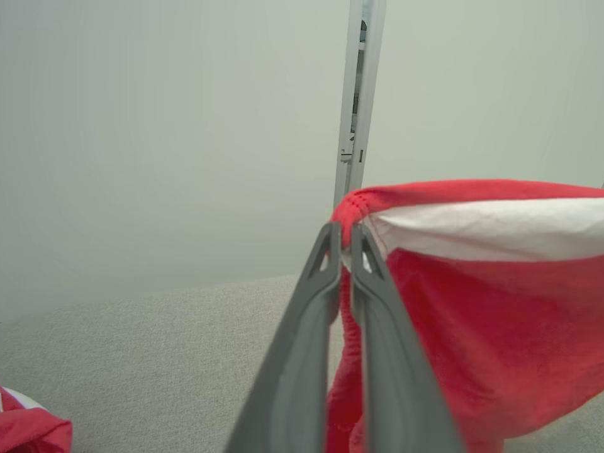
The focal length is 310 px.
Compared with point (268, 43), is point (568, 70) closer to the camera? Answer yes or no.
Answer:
No
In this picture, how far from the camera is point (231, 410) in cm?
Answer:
31.6 cm
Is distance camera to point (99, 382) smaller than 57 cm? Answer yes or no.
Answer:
Yes
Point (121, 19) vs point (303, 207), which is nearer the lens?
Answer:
Point (121, 19)
